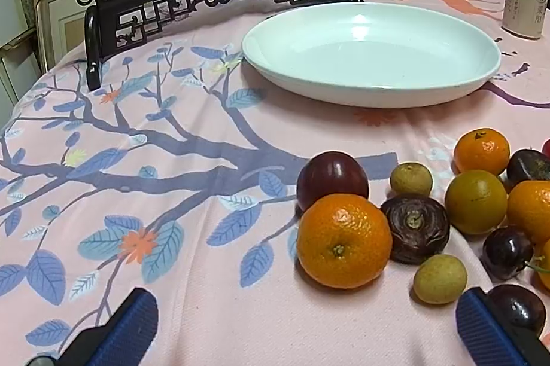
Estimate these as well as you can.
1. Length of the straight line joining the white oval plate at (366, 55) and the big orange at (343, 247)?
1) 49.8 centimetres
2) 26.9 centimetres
2
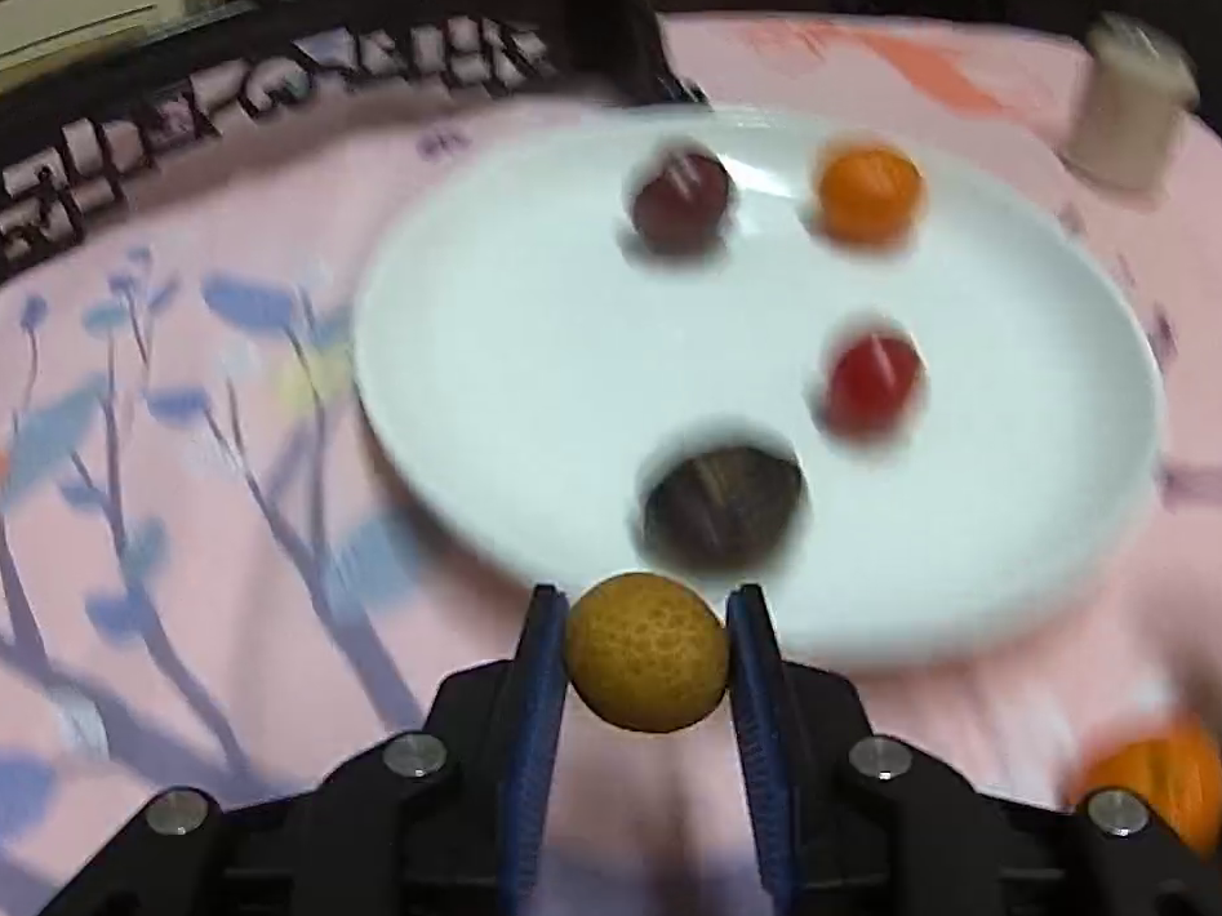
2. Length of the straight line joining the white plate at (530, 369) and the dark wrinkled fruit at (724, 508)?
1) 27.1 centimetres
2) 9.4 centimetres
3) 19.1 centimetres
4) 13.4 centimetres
2
